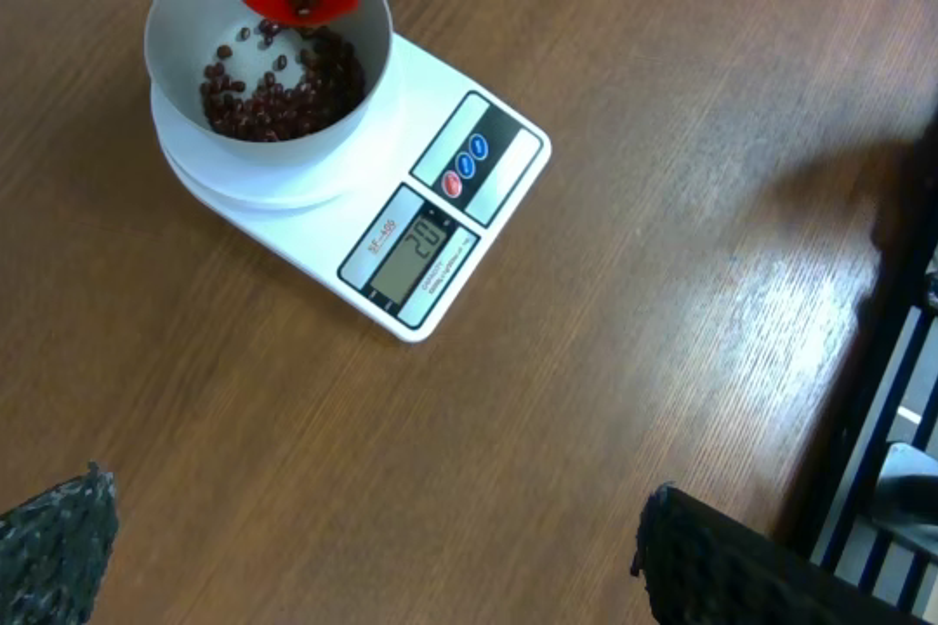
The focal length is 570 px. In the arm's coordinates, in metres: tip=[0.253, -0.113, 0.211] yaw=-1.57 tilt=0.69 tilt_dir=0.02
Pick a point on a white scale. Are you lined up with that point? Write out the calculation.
White scale: pixel (438, 164)
Where the gripper would land if lowered straight down: (390, 467)
Gap right in the picture: about 0.027 m
Gap up in the picture: about 0.171 m
Picture right, in the arm's axes = (cos(yaw), sin(yaw)) = (cos(-1.57), sin(-1.57)) = (0.001, -1.000)
Picture up, in the arm's axes = (-sin(yaw), cos(yaw)) = (1.000, 0.001)
Move = gap right * picture right + gap up * picture up = 0.027 * (0.001, -1.000) + 0.171 * (1.000, 0.001) = (0.171, -0.027) m
New position = tip + move = (0.253, -0.113) + (0.171, -0.027) = (0.424, -0.140) m
Distance to move = sqrt(0.171^2 + (-0.027)^2) = 0.173 m
Lined up (within 0.02 m)? 0.173 >= 0.02, so no
